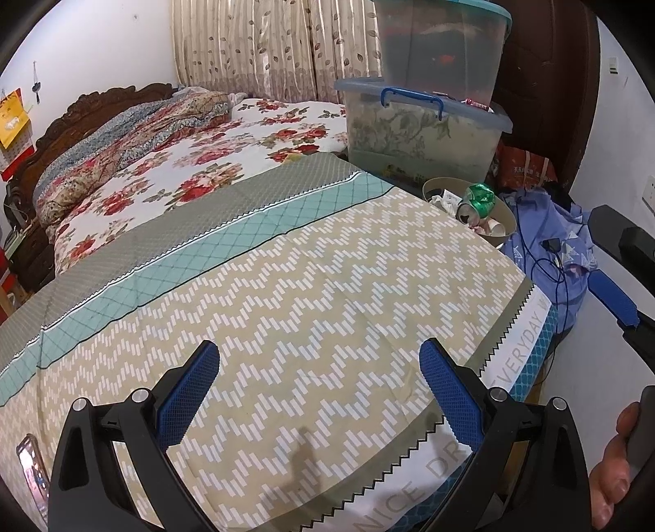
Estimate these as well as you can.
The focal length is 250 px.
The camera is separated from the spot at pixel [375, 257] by 31.0cm.
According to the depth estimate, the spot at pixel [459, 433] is 6.5cm from the camera.
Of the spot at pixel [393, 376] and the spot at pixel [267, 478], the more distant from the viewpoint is the spot at pixel [393, 376].
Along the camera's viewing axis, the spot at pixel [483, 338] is 22.4cm out.
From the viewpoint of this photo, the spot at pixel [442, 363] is 8.8cm away.
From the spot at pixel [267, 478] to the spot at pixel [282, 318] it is 15.5cm.
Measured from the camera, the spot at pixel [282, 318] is 25.0cm away.
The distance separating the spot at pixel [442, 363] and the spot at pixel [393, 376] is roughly 12.8cm.
